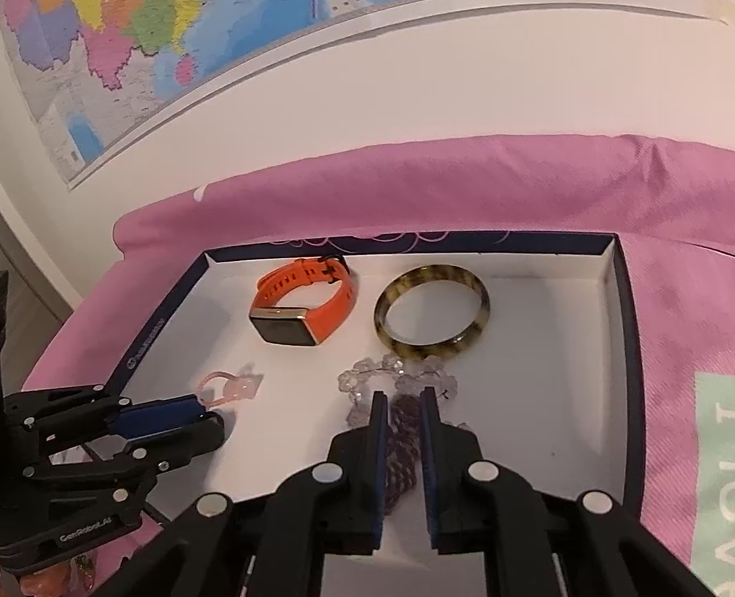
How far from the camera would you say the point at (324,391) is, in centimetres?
18.5
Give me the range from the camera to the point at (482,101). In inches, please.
8.9
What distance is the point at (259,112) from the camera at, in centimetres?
30.2
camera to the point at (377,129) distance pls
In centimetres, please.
27.6
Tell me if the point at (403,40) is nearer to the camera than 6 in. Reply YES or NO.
NO
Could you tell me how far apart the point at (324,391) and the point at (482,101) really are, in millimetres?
217
